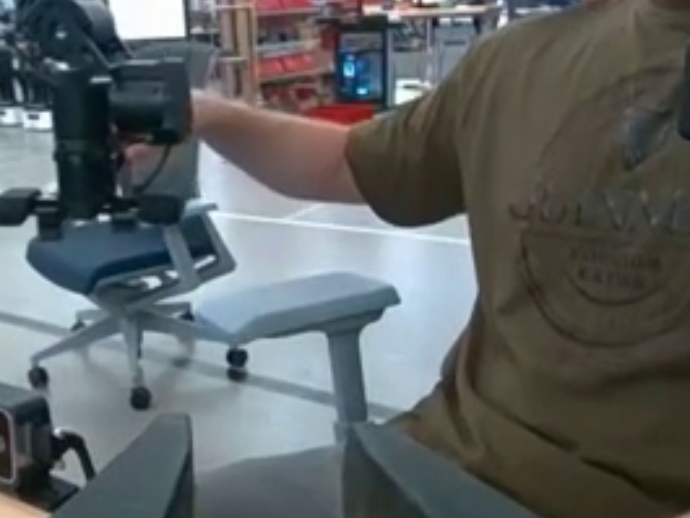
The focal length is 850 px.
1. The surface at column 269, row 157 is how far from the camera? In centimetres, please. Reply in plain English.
From the lens, the surface at column 269, row 157 is about 73.9 centimetres away.
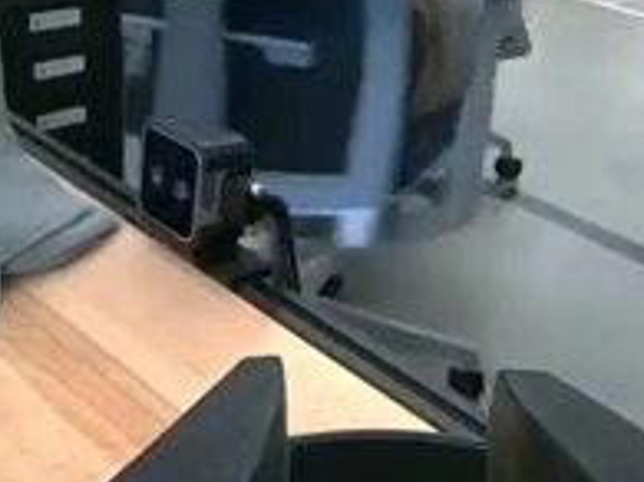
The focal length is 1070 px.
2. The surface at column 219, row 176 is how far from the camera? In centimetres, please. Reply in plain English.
From the lens, the surface at column 219, row 176 is about 46.7 centimetres away.
